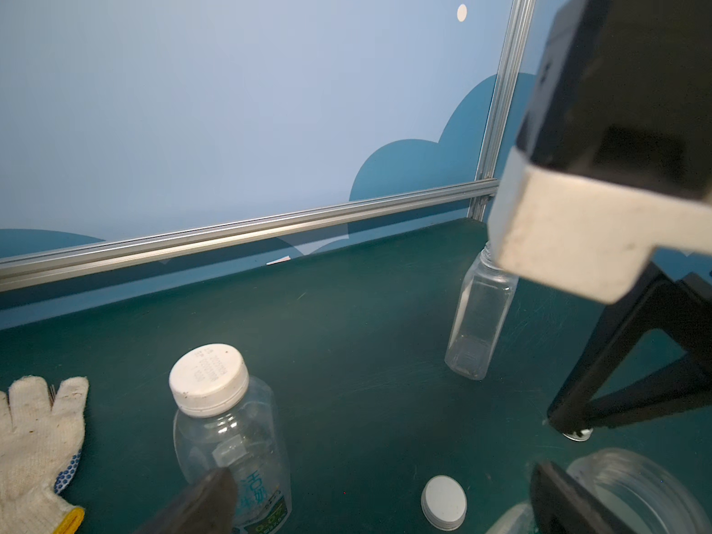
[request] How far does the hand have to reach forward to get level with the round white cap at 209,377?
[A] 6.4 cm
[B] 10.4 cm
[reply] A
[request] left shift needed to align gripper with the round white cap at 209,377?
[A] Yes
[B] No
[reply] A
